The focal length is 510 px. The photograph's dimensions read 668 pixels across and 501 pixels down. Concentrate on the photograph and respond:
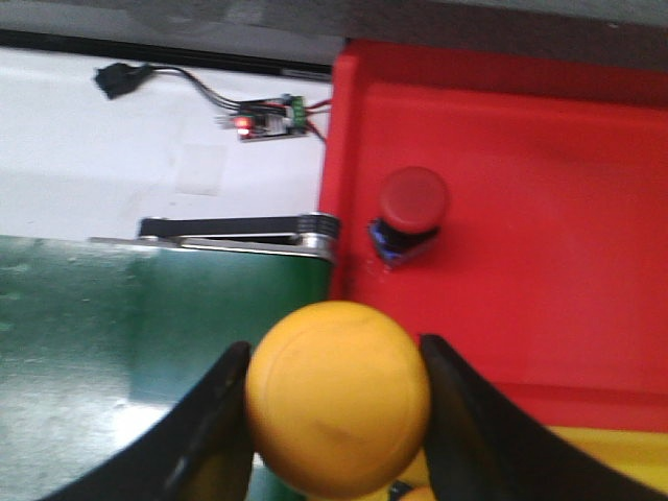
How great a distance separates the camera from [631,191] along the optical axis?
1.185ft

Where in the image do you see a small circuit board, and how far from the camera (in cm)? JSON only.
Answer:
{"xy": [265, 119], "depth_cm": 37.8}

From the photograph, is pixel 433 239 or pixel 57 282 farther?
pixel 433 239

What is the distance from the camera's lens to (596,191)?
0.361 meters

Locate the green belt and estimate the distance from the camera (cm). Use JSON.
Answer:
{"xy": [125, 312], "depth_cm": 25.3}

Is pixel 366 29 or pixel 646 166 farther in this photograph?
pixel 646 166

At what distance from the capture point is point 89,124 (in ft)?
1.238

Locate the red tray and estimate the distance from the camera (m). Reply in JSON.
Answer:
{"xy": [542, 251], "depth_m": 0.342}

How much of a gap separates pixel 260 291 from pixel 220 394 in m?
0.171

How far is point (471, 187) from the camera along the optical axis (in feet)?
1.177

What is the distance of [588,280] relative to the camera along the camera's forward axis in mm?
334

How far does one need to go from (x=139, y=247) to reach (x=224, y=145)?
13.2 cm

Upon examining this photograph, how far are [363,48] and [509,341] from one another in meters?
0.218

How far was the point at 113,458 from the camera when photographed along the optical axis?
72 mm

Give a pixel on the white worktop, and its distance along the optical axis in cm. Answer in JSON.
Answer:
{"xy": [125, 145], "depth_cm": 37.2}

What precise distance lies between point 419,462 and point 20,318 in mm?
207

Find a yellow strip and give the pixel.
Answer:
(616, 459)

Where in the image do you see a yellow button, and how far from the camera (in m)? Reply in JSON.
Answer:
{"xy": [339, 410], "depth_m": 0.099}

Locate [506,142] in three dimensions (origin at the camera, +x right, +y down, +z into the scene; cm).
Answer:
(12.7, -6.9, 37.4)

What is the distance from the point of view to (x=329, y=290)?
0.887 feet

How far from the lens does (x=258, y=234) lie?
0.278 metres

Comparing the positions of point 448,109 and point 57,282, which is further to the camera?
point 448,109

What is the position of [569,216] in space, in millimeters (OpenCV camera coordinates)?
(162, -15, 352)
